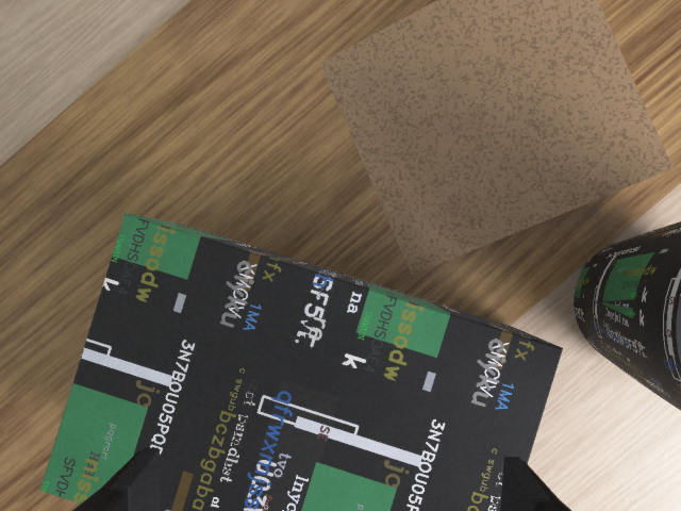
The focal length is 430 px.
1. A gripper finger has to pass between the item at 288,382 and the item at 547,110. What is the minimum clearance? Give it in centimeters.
Approximately 1.0 cm.
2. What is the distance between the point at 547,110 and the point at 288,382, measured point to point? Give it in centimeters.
Approximately 17.7 cm.
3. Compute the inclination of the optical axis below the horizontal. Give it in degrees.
Approximately 88°.
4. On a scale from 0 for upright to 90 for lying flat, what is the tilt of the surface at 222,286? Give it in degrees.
Approximately 90°.
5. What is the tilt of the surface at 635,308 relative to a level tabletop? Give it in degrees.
Approximately 84°.
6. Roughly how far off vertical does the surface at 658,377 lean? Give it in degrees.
Approximately 6°.
